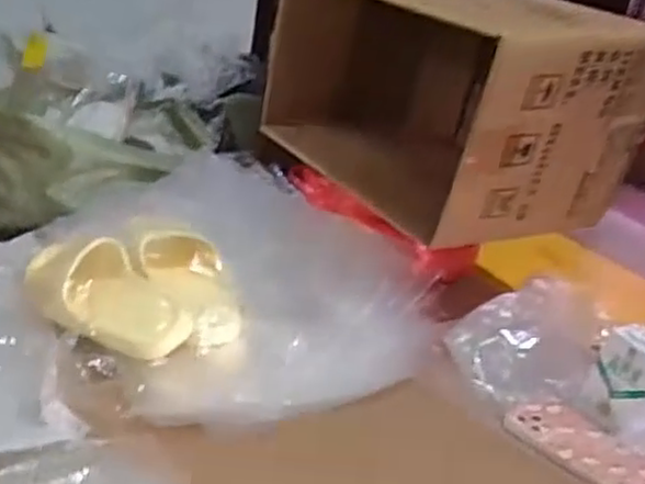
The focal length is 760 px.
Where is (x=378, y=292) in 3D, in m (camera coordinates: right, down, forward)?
(0.060, 0.057, 0.864)

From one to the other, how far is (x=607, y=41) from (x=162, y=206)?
1.802 ft

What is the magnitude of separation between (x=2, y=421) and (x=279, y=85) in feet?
2.07

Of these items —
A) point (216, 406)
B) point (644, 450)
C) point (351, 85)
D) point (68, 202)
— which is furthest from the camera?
point (351, 85)

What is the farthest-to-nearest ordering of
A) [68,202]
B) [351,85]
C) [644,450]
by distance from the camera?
[351,85] > [68,202] > [644,450]

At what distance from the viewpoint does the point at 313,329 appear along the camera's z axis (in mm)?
816

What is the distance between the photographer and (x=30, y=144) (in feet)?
3.31

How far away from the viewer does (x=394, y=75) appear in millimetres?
1094

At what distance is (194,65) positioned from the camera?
2413 mm

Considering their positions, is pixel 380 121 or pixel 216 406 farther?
pixel 380 121

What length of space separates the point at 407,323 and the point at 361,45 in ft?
1.39

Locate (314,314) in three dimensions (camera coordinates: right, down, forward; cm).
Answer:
(-1.1, 7.9, 83.8)

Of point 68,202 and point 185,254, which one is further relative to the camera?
point 68,202

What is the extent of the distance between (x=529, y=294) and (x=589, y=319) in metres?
0.09

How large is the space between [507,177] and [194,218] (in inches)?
15.38

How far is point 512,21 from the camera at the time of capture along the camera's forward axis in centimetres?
81.5

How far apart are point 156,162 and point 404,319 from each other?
42.2cm

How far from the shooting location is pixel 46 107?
120.2cm

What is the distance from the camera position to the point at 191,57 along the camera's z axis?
7.881 ft

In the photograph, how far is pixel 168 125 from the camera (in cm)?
127.5

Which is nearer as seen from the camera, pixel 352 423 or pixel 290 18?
pixel 352 423

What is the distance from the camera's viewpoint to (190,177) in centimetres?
103.5

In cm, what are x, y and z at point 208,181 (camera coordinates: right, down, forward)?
(-15.4, -8.1, 102.5)
